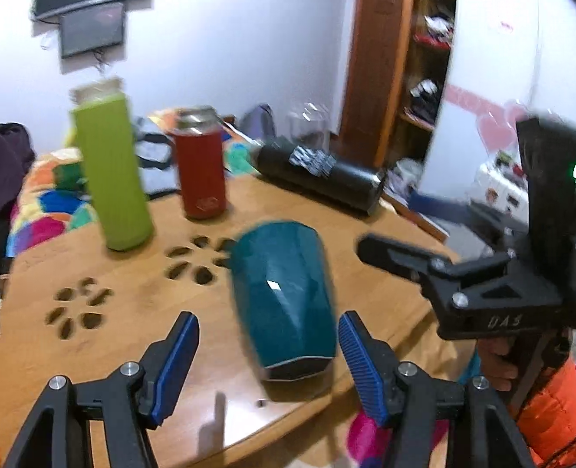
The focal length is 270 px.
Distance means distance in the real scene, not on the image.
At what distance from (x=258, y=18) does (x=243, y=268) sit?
6.793ft

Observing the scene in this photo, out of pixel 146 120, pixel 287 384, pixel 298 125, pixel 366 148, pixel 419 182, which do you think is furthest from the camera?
pixel 366 148

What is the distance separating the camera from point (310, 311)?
141 millimetres

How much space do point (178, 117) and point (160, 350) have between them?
245mm

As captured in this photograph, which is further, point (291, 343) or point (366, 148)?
point (366, 148)

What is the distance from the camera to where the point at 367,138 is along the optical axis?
7.561 feet

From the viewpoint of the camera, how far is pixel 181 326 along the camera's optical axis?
4.00 inches

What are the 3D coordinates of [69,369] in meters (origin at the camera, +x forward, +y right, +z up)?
(0.134, -0.169, -0.104)

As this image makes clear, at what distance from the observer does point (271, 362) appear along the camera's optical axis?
132 millimetres

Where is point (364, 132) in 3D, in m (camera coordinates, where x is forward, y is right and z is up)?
(2.302, 0.724, 0.948)

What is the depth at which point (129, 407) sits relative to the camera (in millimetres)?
51

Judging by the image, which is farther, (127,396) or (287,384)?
(287,384)

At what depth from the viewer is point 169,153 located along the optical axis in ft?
1.774

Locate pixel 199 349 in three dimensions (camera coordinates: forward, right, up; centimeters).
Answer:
(17.2, -6.4, -8.3)

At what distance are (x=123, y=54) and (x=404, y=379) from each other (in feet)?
6.030

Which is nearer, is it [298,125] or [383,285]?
[383,285]

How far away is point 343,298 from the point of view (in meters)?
0.224

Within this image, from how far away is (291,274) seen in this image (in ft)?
0.493

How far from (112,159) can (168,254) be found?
4.49 inches

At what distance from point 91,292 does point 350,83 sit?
102.77 inches

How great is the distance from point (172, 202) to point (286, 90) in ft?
6.634

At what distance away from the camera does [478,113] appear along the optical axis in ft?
3.218

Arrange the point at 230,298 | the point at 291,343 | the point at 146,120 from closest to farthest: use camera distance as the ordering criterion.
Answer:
the point at 291,343 < the point at 230,298 < the point at 146,120
